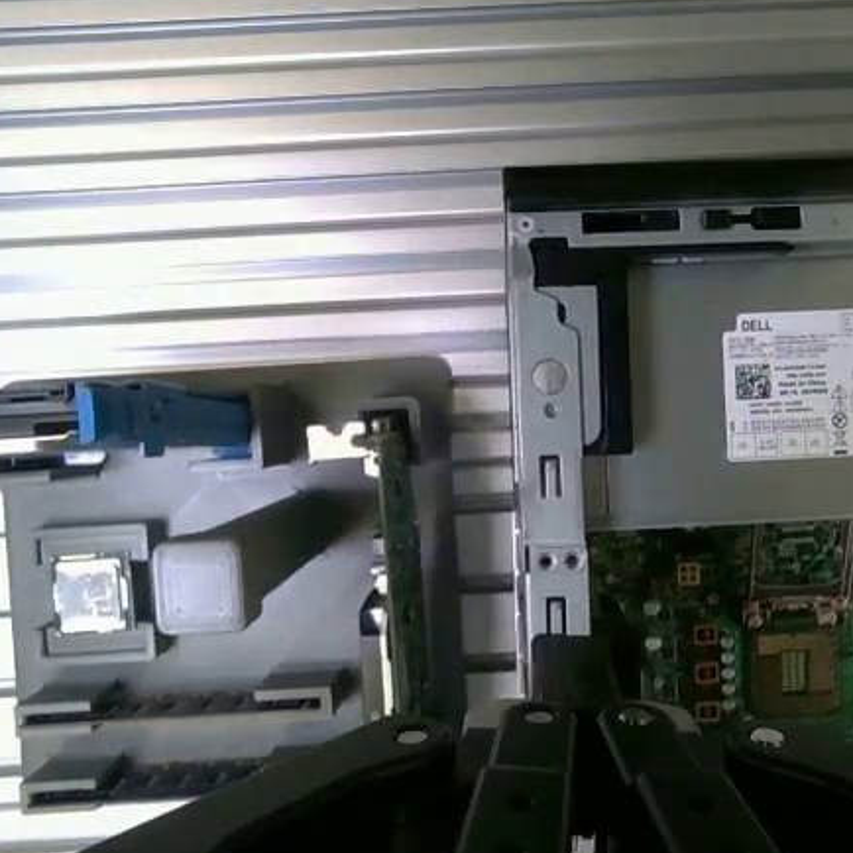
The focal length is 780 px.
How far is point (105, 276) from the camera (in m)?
0.377
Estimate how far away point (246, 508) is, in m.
0.370
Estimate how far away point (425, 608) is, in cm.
37.5
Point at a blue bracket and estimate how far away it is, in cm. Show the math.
Location: (146, 415)
Edge pixels: (164, 386), (164, 449)
Size in pixels = 449 - 386 = 63 px
Physical size: about 2.1 cm
Distance from the camera = focal length * physical size / size in pixels = 780 * 2.1 / 63 = 26.0 cm
